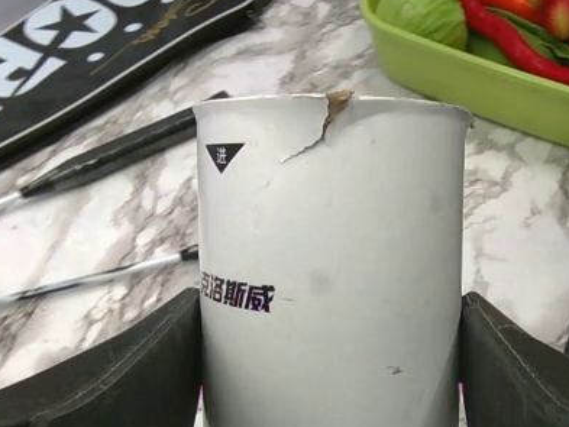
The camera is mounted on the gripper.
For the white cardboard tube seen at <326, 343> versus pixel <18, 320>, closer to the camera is the white cardboard tube seen at <326, 343>.
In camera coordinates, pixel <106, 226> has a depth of 514 millimeters.
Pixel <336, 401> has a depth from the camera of 110 millimeters.
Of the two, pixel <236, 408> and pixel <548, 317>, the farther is pixel <548, 317>.
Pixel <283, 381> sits 112 millimeters from the camera.
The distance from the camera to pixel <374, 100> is 102 millimeters.
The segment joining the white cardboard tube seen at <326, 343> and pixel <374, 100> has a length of 47 millimeters.
